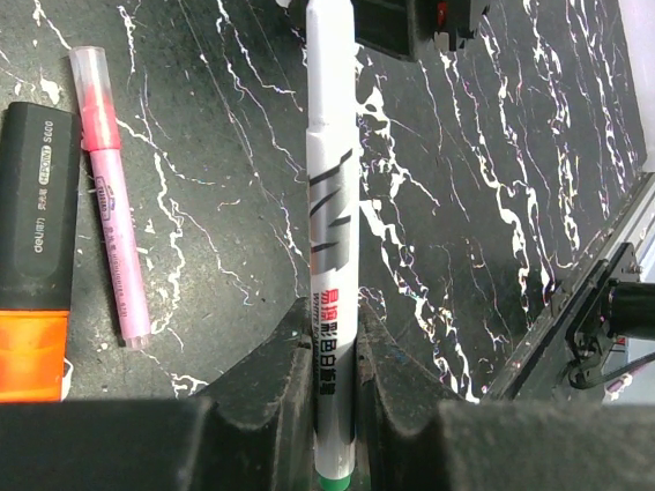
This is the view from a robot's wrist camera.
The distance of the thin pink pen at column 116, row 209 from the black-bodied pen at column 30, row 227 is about 31 millimeters.
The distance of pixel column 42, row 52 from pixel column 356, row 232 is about 161 millimeters.
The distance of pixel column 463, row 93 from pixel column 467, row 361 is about 203 millimeters.
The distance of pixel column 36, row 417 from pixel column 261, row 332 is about 223 millimeters.
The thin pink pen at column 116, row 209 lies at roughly 197 millimeters from the camera.
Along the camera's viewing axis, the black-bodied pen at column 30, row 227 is 174 millimeters out.
